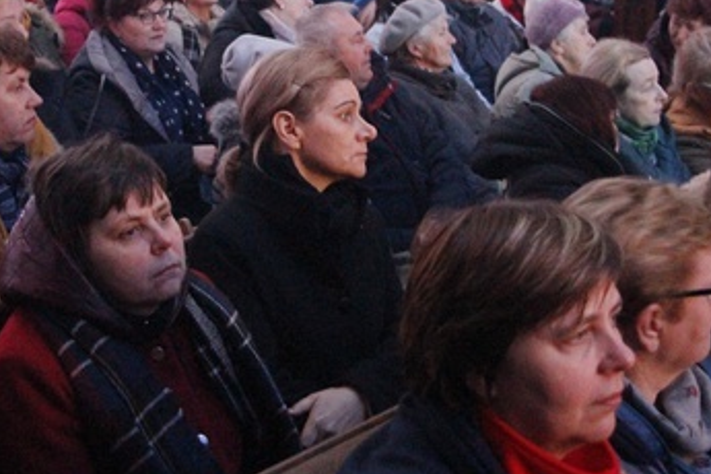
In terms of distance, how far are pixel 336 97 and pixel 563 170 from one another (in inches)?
38.8

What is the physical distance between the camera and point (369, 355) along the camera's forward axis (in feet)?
12.4

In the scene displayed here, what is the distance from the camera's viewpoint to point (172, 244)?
3063 millimetres

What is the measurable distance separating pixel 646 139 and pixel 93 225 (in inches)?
110

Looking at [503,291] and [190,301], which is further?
[190,301]

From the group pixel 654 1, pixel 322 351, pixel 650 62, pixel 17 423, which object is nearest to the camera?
pixel 17 423

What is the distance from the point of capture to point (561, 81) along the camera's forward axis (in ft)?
15.4

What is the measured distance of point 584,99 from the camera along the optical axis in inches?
183

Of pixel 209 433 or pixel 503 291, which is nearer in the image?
pixel 503 291

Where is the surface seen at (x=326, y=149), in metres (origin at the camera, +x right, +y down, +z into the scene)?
(-0.07, -0.22, 3.82)

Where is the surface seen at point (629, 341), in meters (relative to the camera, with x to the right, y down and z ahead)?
(0.51, 0.19, 2.83)

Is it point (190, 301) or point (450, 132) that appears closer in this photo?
point (190, 301)

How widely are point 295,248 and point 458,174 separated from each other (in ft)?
5.88

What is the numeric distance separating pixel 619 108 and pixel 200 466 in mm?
2716

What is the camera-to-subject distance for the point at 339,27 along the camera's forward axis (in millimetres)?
5252

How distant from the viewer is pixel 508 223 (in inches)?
95.9

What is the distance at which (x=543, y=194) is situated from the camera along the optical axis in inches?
175

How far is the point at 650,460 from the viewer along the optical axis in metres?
2.66

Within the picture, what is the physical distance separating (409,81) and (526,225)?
3.39 m

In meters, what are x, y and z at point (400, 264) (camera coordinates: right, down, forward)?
(0.15, 0.09, 4.91)

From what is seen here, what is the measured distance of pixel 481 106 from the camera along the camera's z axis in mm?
6357

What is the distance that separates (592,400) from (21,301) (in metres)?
1.21

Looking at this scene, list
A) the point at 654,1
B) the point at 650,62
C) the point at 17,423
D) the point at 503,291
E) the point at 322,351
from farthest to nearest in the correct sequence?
the point at 654,1, the point at 650,62, the point at 322,351, the point at 17,423, the point at 503,291
